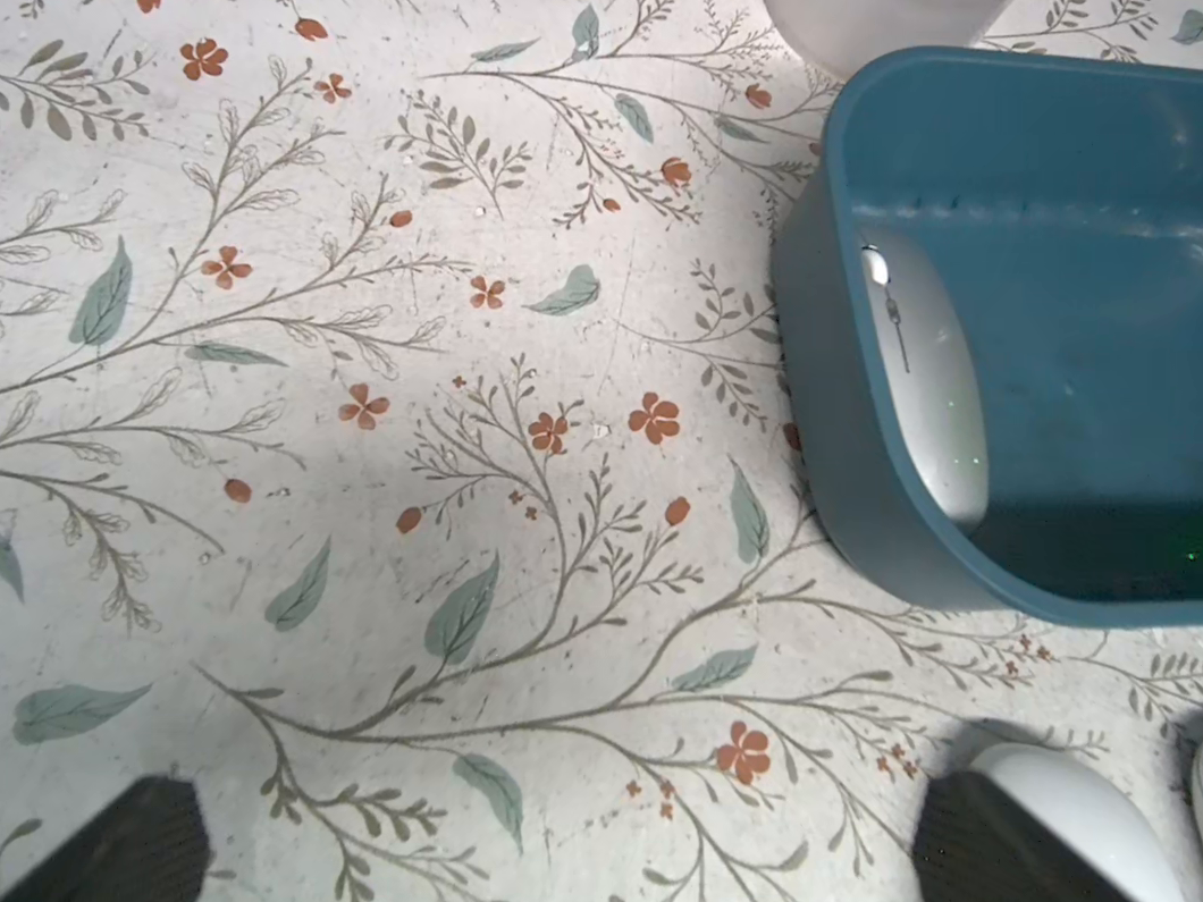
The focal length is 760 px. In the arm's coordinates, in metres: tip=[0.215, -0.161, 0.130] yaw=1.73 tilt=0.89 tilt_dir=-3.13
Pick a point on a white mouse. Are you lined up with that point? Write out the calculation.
White mouse: pixel (1053, 784)
Spot straight below the gripper: (466, 765)
Error right in the image ≈ 0.160 m
Error up in the image ≈ -0.004 m
Image right, in the arm's axes = (cos(yaw), sin(yaw)) = (cos(1.73), sin(1.73)) = (-0.159, 0.987)
Image up, in the arm's axes = (-sin(yaw), cos(yaw)) = (-0.987, -0.159)
Move = error right * image right + error up * image up = 0.160 * (-0.159, 0.987) + (-0.004) * (-0.987, -0.159) = (-0.021, 0.159) m
Goal = tip + move = (0.215, -0.161) + (-0.021, 0.159) = (0.194, -0.002) m
Length of the move = sqrt((-0.021)^2 + 0.159^2) = 0.160 m
Lined up (within 0.02 m)? 0.160 >= 0.02, so no
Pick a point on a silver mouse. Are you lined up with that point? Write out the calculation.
Silver mouse: pixel (925, 359)
Spot straight below the gripper: (466, 765)
Error right in the image ≈ 0.132 m
Error up in the image ≈ 0.105 m
Image right, in the arm's axes = (cos(yaw), sin(yaw)) = (cos(1.73), sin(1.73)) = (-0.159, 0.987)
Image up, in the arm's axes = (-sin(yaw), cos(yaw)) = (-0.987, -0.159)
Move = error right * image right + error up * image up = 0.132 * (-0.159, 0.987) + 0.105 * (-0.987, -0.159) = (-0.125, 0.114) m
Goal = tip + move = (0.215, -0.161) + (-0.125, 0.114) = (0.090, -0.047) m
Length of the move = sqrt((-0.125)^2 + 0.114^2) = 0.169 m
Lined up (within 0.02 m)? 0.169 >= 0.02, so no
